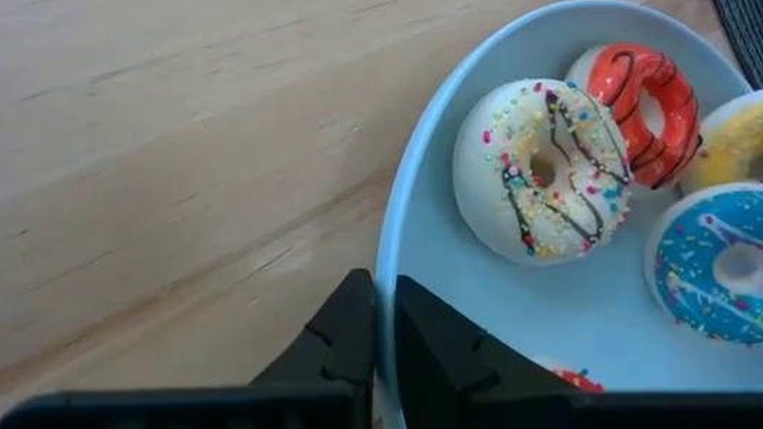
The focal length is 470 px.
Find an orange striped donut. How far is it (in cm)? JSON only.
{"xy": [619, 69], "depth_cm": 12.9}
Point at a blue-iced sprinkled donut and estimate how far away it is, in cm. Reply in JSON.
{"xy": [721, 259], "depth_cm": 13.4}
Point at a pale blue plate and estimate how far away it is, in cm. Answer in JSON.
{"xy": [575, 313], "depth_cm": 13.7}
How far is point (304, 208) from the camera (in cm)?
11.8
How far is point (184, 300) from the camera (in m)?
0.11
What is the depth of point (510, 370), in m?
0.06
